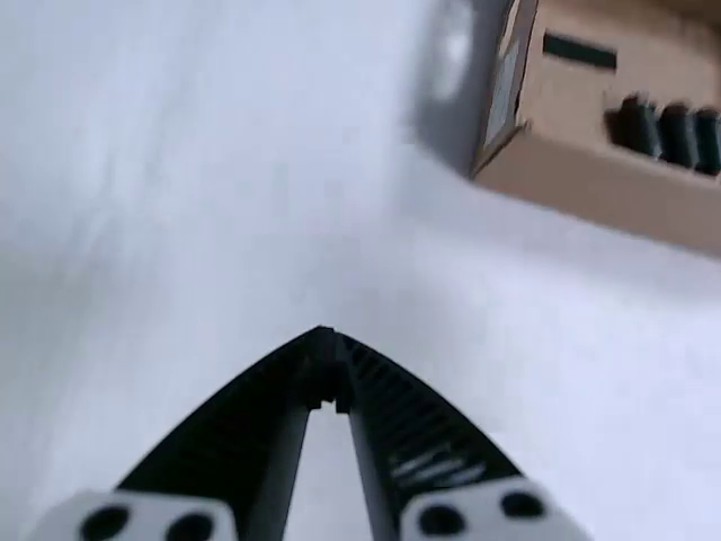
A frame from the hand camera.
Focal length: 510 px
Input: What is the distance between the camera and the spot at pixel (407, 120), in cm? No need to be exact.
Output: Close to 30 centimetres.
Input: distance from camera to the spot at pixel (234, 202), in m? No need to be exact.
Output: Close to 0.26 metres.
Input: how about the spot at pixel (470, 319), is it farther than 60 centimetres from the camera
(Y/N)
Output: N.
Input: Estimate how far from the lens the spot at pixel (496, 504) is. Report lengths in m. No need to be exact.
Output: I'd estimate 0.08 metres.
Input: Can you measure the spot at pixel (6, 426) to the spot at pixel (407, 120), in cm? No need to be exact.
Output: Roughly 25 centimetres.
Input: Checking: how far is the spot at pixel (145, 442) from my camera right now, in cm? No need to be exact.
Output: I'd say 22 centimetres.
